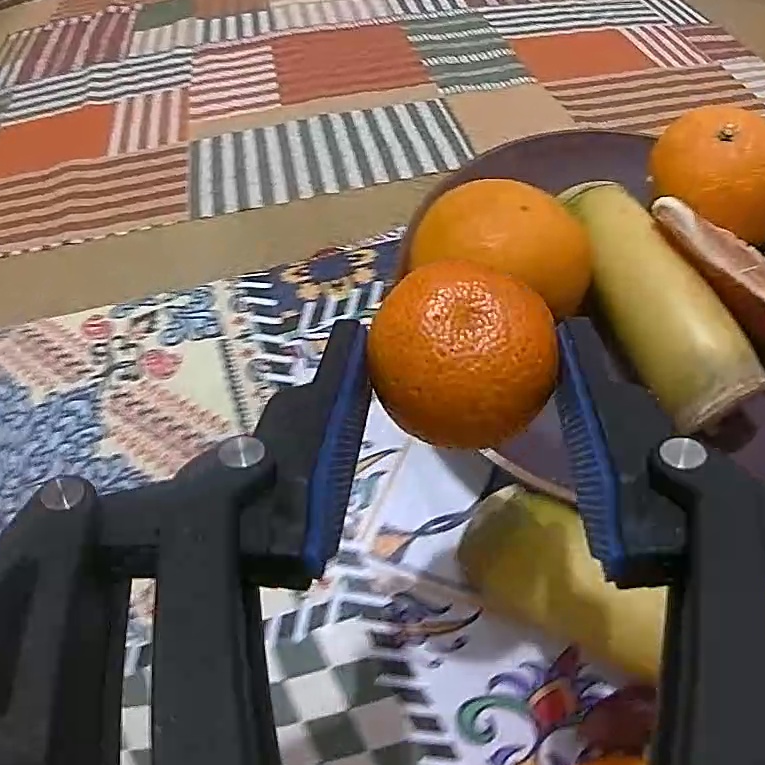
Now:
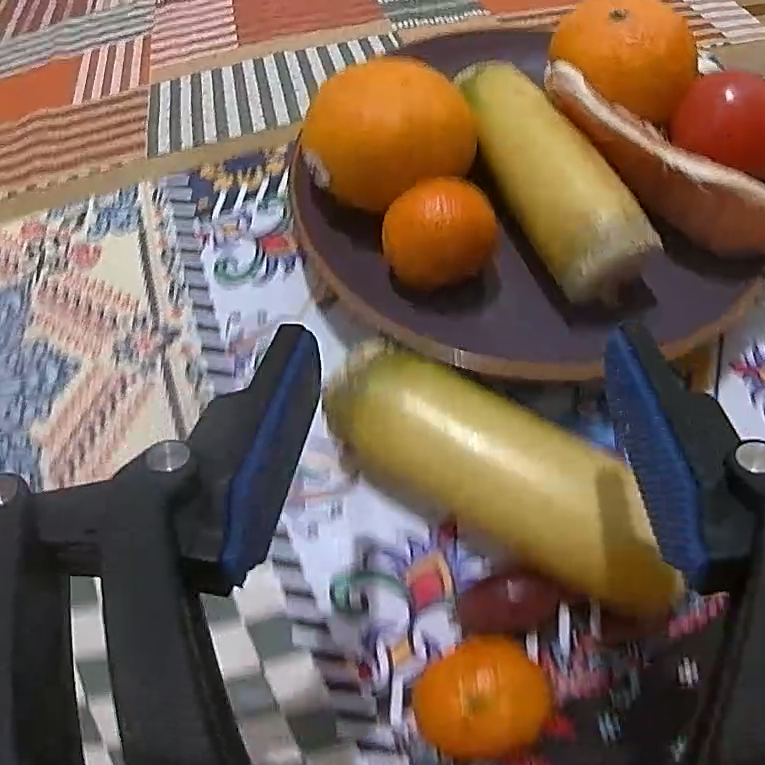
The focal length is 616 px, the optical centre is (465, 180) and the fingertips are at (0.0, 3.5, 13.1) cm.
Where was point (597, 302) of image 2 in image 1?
[701, 432]
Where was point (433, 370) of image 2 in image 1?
[557, 512]
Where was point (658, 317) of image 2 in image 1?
[760, 447]
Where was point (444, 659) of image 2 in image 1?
out of view
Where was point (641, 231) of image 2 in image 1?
[752, 371]
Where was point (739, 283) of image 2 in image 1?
out of view
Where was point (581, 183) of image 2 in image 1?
[696, 321]
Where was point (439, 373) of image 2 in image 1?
[563, 514]
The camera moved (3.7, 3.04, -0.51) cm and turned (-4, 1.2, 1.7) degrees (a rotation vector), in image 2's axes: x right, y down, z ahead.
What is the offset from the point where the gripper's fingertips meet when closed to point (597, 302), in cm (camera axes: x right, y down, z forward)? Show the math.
Match in image 1: (701, 432)
Lens distortion: too large to triangulate
Depth ≈ 20.3 cm
Right of the camera ≈ 4.5 cm
Down from the camera ≈ 4.1 cm
Offset = (right, down, depth) - fingertips = (4.5, 4.1, 20.3) - (0.0, 3.5, 13.1) = (4.5, 0.6, 7.2) cm
Is that point where the fingertips would close? no
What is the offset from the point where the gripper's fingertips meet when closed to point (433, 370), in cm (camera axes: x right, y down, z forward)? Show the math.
Match in image 1: (557, 512)
Lens distortion: too large to triangulate
Depth ≈ 16.7 cm
Right of the camera ≈ -0.9 cm
Down from the camera ≈ 5.3 cm
Offset = (right, down, depth) - fingertips = (-0.9, 5.3, 16.7) - (0.0, 3.5, 13.1) = (-0.9, 1.8, 3.6) cm
Is that point where the fingertips would close? no
